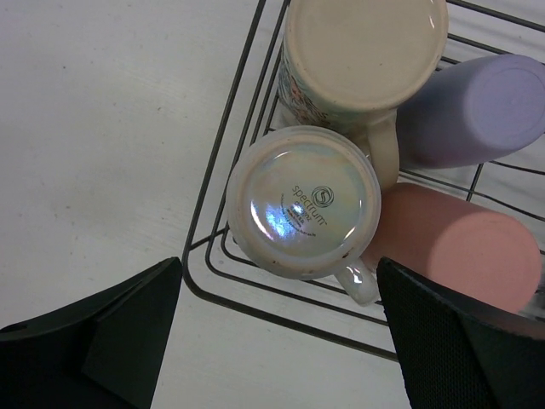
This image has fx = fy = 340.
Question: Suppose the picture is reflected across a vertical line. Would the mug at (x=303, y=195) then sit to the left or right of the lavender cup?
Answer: Right

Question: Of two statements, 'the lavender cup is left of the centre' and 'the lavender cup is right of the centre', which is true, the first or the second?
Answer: The second

